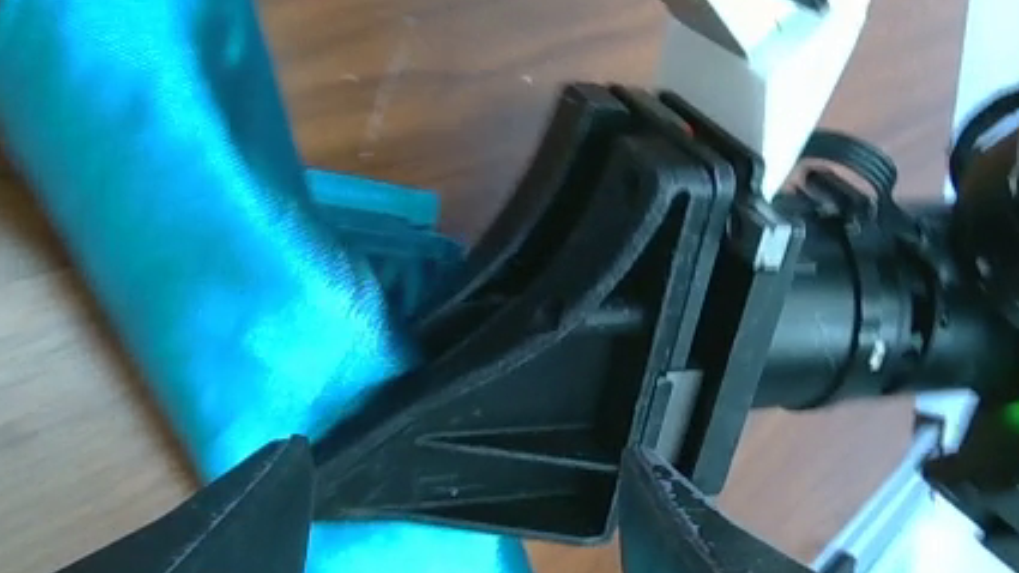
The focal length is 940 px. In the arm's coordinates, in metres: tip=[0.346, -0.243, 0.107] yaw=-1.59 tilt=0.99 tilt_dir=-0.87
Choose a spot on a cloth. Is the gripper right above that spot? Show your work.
Cloth: pixel (128, 89)
Where the gripper would land: (206, 364)
Error right in the image: about -0.012 m
Error up in the image: about 0.056 m
Image right, in the arm's axes = (cos(yaw), sin(yaw)) = (cos(-1.59), sin(-1.59)) = (-0.019, -1.000)
Image up, in the arm's axes = (-sin(yaw), cos(yaw)) = (1.000, -0.019)
Move = error right * image right + error up * image up = -0.012 * (-0.019, -1.000) + 0.056 * (1.000, -0.019) = (0.056, 0.011) m
Target = tip + move = (0.346, -0.243) + (0.056, 0.011) = (0.402, -0.232) m
Distance to move = sqrt(0.056^2 + 0.011^2) = 0.057 m
Lined up (within 0.02 m)? 0.057 >= 0.02, so no
